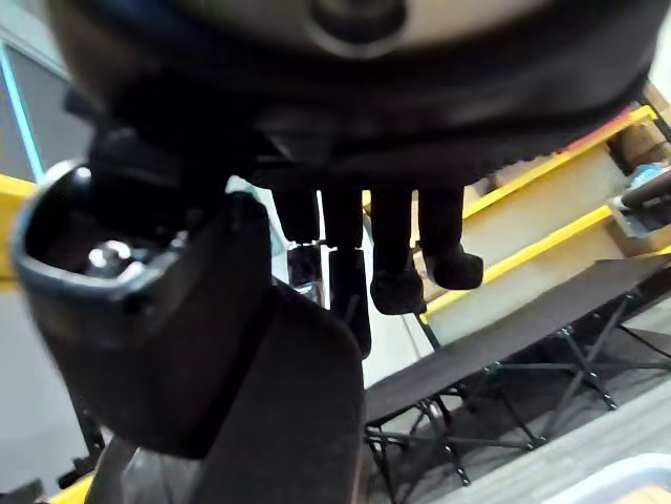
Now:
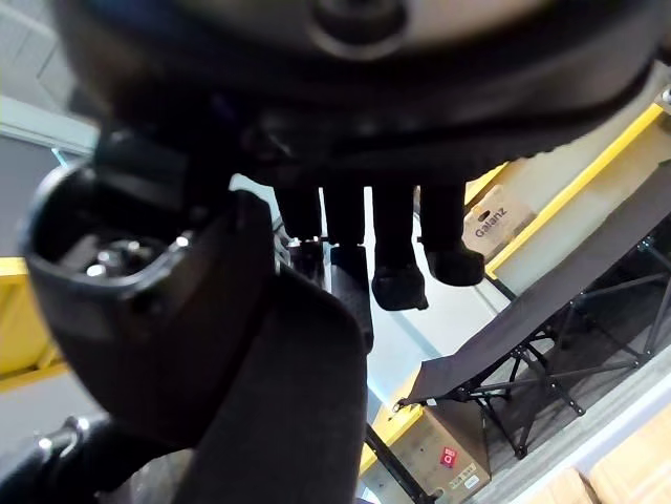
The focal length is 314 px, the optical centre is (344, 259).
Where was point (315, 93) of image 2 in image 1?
on the gripper
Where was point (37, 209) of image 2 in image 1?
on the gripper
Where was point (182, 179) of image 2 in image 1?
on the gripper
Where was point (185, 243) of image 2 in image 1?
moved
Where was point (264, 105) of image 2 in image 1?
on the gripper
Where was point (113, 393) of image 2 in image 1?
on the gripper
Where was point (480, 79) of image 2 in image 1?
on the gripper
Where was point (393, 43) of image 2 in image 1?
on the gripper
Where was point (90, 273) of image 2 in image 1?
moved
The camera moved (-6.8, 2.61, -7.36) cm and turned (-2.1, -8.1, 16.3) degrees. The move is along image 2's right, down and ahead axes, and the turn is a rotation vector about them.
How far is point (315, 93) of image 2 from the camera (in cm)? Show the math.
Match in image 1: it moves with the camera, so can't triangulate
Depth ≈ 4.7 cm
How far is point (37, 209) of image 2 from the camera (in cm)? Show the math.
Match in image 1: it moves with the camera, so can't triangulate
Depth ≈ 5.0 cm
